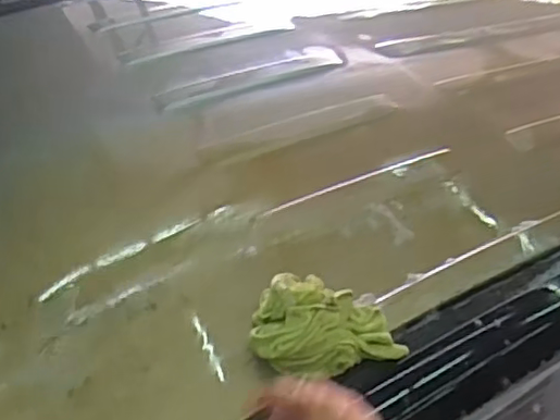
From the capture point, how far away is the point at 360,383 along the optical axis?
2.120 feet

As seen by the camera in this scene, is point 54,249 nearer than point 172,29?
Yes

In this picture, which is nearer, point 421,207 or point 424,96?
point 421,207

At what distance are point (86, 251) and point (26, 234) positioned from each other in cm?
8.1

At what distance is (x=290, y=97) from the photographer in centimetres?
97.6

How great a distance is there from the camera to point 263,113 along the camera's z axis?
943mm

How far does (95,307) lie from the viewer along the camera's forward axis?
699 millimetres

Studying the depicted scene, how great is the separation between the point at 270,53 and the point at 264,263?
48.4 centimetres

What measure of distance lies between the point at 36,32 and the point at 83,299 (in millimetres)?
646

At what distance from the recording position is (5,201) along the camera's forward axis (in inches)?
32.70

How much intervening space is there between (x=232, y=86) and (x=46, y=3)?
483mm

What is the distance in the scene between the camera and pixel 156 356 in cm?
66.2

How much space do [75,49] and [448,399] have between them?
2.760 feet

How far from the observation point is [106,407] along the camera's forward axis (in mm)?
627

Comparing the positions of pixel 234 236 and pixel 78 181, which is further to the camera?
pixel 78 181

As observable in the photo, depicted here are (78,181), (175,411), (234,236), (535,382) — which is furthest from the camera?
(78,181)

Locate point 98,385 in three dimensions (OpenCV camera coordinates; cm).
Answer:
(-17.7, 17.1, 64.2)

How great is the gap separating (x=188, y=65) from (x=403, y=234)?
49.9cm

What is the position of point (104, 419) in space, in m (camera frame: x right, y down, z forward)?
(-0.164, 0.196, 0.618)

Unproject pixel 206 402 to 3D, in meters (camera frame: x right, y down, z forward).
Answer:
(-0.071, 0.183, 0.630)

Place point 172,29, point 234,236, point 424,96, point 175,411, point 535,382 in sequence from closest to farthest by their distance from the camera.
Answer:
point 175,411, point 535,382, point 234,236, point 424,96, point 172,29

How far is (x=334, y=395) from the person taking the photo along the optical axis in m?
0.470

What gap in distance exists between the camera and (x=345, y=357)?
2.108ft
